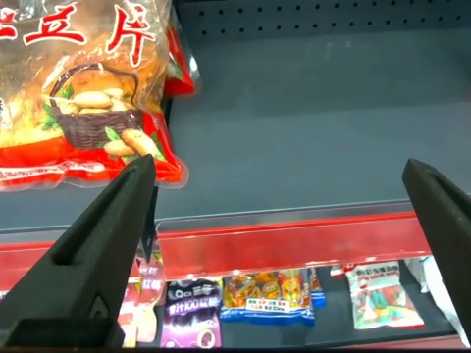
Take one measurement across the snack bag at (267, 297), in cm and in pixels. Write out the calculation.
Actual size ≈ 14.5 cm
Endpoints: (224, 297), (309, 297)
Size in the image = 309 - 224 = 85 px
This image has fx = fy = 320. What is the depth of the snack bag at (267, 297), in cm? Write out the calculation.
Distance = focal length · actual size / size in the image = 320 · 14.5 / 85 = 54.6 cm
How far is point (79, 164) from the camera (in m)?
0.245
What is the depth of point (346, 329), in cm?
52.1
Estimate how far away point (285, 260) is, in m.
0.242
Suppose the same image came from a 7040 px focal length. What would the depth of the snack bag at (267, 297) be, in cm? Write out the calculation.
Distance = focal length · actual size / size in the image = 7040 · 14.5 / 85 = 1200.9 cm
